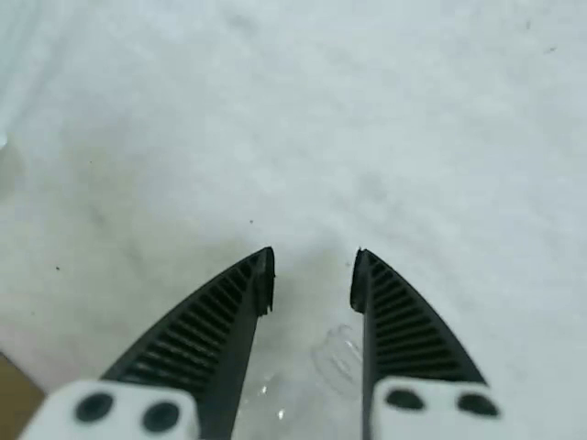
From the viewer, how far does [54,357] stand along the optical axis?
18.3 cm

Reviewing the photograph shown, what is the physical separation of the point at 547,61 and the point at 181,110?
0.130 metres

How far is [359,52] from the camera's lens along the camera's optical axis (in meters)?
0.145

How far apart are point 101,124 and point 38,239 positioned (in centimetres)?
5.7

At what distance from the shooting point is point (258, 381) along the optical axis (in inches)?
6.67

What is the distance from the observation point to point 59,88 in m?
0.164

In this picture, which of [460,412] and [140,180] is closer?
[460,412]

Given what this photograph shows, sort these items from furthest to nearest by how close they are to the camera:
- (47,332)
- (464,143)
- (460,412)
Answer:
1. (47,332)
2. (464,143)
3. (460,412)

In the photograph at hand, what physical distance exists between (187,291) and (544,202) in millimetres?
137

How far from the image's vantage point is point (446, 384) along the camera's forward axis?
0.081 meters

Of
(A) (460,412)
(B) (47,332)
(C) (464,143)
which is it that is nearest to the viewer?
(A) (460,412)

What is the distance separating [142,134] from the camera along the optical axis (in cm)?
16.2

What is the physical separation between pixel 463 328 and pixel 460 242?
33mm

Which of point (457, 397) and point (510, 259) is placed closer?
point (457, 397)

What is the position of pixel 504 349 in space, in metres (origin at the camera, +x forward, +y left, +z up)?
(0.153, -0.076, -0.048)

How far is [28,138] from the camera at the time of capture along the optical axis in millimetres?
169

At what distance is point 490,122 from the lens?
14.3 cm

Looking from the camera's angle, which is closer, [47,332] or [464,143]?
[464,143]

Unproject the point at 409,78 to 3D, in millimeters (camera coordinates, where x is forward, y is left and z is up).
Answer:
(144, -38, 49)

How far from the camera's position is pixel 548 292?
14.8 centimetres

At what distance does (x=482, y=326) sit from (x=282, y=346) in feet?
0.251

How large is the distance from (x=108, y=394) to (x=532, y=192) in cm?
14.1

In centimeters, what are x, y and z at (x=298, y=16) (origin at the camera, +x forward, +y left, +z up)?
(14.7, 0.0, 7.2)
